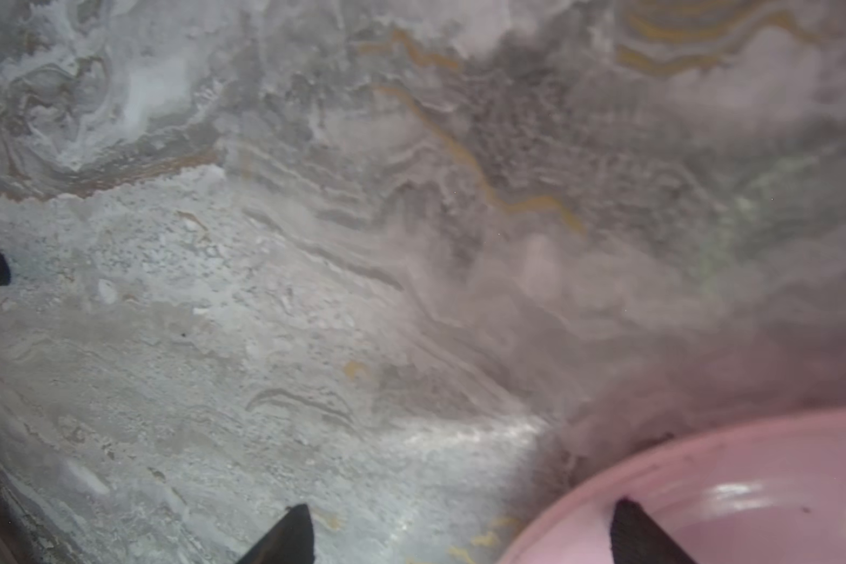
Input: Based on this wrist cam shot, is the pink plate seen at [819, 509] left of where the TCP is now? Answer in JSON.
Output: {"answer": false}
